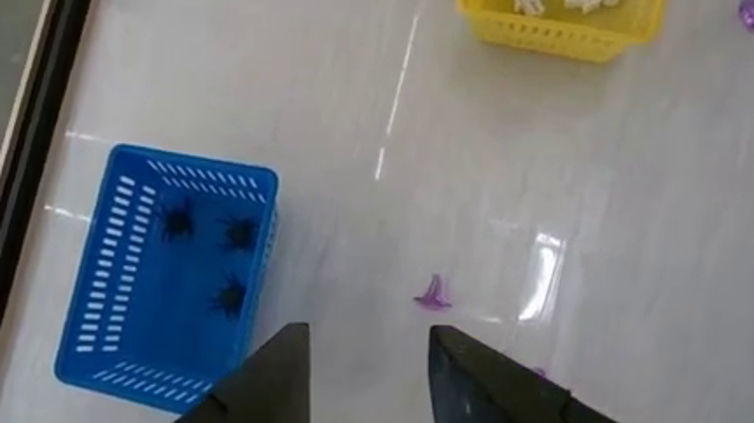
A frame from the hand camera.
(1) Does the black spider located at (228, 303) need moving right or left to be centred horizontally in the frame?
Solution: right
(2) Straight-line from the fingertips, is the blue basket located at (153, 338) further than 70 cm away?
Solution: no
